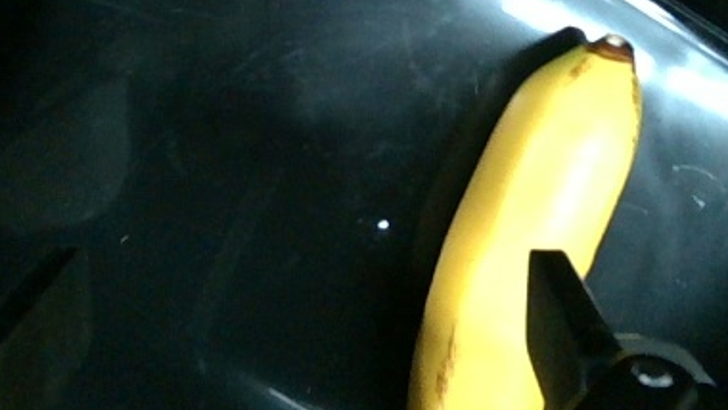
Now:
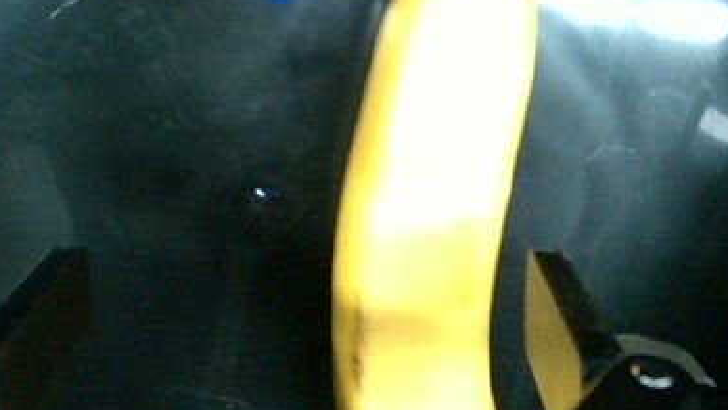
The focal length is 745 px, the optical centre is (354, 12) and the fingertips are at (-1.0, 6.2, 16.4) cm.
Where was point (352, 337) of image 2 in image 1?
[442, 360]
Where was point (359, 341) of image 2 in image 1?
[447, 364]
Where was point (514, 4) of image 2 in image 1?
[626, 119]
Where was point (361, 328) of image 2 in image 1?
[451, 353]
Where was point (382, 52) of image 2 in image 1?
[503, 129]
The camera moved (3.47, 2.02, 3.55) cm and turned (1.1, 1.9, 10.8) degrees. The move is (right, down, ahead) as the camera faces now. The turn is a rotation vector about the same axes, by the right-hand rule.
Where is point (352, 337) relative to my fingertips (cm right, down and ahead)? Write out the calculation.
Match in image 1: (442, 360)
Lens distortion: small
With the camera's turn undone = (442, 360) rotated by (-1.1, -1.9, -10.8) degrees = (483, 355)
Parallax in x = 483 - 352 = 131 px
Pixels from centre = 483 - 354 = 129 px
Depth = (focal length * move right - pixels from centre * move ahead) / parallax = (745 * 3.47 - 129 * 3.55) / 131 = (2585.15 - 457.95) / 131 = 2127.2 / 131 = 16.2 cm
Right of the camera = (x - centre x) * depth / focal length = (352 - 354) * 16.2 / 745 = 0.0 cm
Down from the camera = (y - centre y) * depth / focal length = (337 - 12) * 16.2 / 745 = 7.1 cm
From the fingertips = (right, down, depth) - fingertips = (0.0, 7.1, 16.2) - (-1.0, 6.2, 16.4) = (1.0, 0.9, -0.2) cm
Between the fingers? yes
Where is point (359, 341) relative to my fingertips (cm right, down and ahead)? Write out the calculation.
Match in image 1: (447, 364)
Lens distortion: small
With the camera's turn undone = (447, 364) rotated by (-1.1, -1.9, -10.8) degrees = (489, 358)
Parallax in x = 489 - 359 = 130 px
Pixels from centre = 489 - 354 = 135 px
Depth = (focal length * move right - pixels from centre * move ahead) / parallax = (745 * 3.47 - 135 * 3.55) / 130 = (2585.15 - 479.25) / 130 = 2105.9 / 130 = 16.2 cm
Right of the camera = (x - centre x) * depth / focal length = (359 - 354) * 16.2 / 745 = 0.1 cm
Down from the camera = (y - centre y) * depth / focal length = (341 - 12) * 16.2 / 745 = 7.2 cm
From the fingertips = (right, down, depth) - fingertips = (0.1, 7.2, 16.2) - (-1.0, 6.2, 16.4) = (1.1, 1.0, -0.2) cm
Between the fingers? yes
